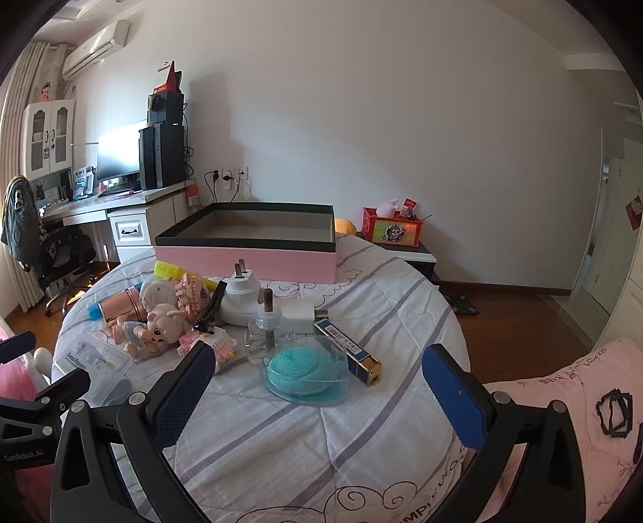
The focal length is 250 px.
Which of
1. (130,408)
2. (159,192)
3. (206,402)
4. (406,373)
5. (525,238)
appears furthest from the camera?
(525,238)

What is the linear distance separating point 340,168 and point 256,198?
1.829 feet

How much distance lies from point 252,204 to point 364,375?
0.455m

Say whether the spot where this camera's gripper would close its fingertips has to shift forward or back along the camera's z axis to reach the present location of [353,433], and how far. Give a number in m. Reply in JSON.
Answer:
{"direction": "forward", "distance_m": 0.022}

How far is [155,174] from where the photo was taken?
1.083 m

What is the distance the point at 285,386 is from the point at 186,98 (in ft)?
5.901

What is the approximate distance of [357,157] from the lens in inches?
53.89

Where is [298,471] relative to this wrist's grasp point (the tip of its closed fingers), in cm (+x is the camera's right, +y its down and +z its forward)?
(-1.3, 9.0, -0.6)

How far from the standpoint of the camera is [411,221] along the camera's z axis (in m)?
1.333

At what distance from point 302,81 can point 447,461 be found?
1668 mm

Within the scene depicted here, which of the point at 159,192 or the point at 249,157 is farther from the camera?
the point at 249,157

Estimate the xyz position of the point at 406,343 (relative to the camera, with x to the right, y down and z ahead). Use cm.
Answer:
(9.2, 7.1, 23.9)

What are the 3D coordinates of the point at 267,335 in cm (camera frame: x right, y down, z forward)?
(-4.4, 5.3, 21.3)

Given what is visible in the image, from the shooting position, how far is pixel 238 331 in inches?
9.78

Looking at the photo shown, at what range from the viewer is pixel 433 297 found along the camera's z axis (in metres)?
0.321

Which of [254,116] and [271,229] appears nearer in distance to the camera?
[271,229]

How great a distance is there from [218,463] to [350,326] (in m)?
0.189

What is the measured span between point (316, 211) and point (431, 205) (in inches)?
49.94

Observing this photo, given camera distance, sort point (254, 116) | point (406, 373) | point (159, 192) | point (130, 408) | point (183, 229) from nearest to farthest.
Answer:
point (130, 408), point (406, 373), point (183, 229), point (159, 192), point (254, 116)

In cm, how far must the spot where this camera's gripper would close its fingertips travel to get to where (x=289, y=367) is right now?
6.5

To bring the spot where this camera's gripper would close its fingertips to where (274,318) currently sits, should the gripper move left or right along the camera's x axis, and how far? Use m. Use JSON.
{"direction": "left", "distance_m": 0.037}

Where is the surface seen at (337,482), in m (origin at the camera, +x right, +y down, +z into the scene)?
(0.013, 0.132, 0.117)

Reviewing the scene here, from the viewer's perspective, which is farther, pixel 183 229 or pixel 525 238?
pixel 525 238

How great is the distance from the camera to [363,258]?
422mm

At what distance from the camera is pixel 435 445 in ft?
0.445

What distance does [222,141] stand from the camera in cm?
131.3

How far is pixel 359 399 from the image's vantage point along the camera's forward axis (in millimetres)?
180
